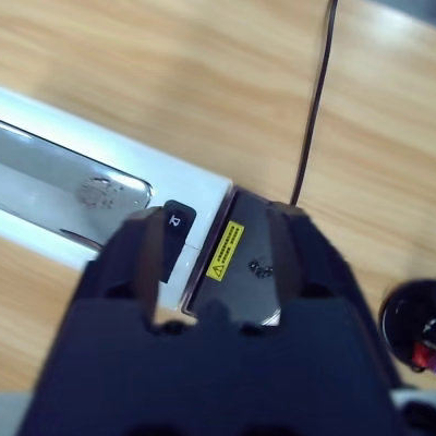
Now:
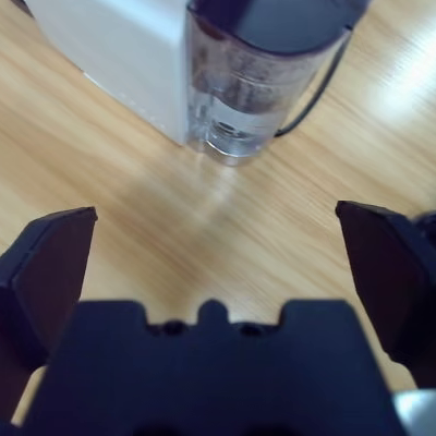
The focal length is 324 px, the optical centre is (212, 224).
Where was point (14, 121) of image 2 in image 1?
[68, 292]
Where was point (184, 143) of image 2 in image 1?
hidden
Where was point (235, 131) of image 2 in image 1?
hidden
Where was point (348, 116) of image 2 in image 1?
[321, 217]
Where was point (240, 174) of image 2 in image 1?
hidden
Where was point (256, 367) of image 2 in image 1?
on the gripper
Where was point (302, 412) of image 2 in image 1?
on the gripper
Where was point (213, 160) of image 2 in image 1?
hidden
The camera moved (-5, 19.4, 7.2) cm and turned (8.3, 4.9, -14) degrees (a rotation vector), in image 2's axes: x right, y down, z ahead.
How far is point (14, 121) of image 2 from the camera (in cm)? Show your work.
Match in image 1: (68, 292)
Lens distortion: small
With the camera's turn undone = (68, 292) rotated by (-8.3, -4.9, 14) degrees = (8, 303)
Parallax in y = 303 - 121 = 182 px
Pixels from centre = 303 - 224 = 79 px
Depth = (focal length * move down - pixels from centre * move ahead) / parallax = (324 * 19.4 - 79 * 7.2) / 182 = (6285.6 - 568.8) / 182 = 5716.8 / 182 = 31.4 cm
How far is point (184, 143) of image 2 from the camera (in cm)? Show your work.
Match in image 1: hidden, so can't triangulate
Depth ≈ 31.7 cm
